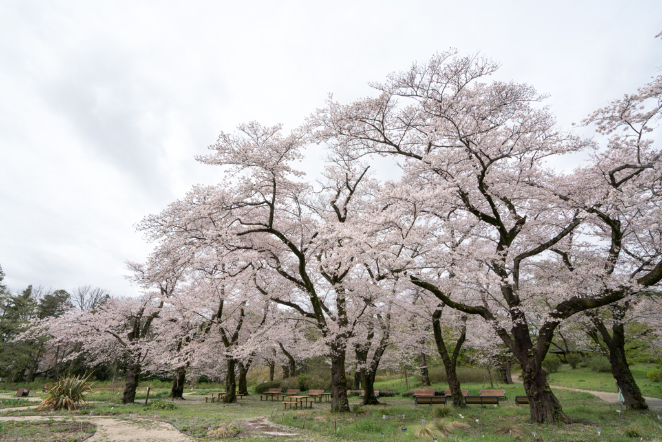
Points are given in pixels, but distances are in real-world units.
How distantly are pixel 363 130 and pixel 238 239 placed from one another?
601 centimetres

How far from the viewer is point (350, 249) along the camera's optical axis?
30.2 ft

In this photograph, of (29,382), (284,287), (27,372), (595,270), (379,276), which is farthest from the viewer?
(27,372)

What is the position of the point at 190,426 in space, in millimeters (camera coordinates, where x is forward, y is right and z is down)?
(8359, -3838, 5593)

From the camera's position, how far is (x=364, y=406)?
12305mm

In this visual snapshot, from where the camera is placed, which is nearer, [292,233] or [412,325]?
[292,233]

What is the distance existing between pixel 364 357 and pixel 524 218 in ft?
29.1

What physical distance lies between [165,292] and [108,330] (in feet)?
9.72

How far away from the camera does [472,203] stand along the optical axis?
11.1m

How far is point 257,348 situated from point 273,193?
268 inches

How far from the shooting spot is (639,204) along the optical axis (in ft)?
29.3

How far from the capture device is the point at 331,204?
1358 centimetres

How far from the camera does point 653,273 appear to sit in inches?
300

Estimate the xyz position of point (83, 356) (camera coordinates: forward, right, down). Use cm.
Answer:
(3078, -2492, 1364)

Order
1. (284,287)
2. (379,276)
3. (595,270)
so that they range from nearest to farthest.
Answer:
(595,270)
(379,276)
(284,287)

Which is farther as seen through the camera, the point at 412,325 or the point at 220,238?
the point at 412,325

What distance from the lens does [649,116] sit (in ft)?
25.2

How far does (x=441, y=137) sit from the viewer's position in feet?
31.8

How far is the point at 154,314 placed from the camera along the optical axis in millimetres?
16688

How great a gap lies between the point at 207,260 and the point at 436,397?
38.4 feet

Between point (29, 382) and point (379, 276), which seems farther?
point (29, 382)

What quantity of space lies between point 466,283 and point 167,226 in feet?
30.1

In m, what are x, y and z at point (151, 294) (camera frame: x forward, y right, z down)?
(16.08, -9.42, 3.83)
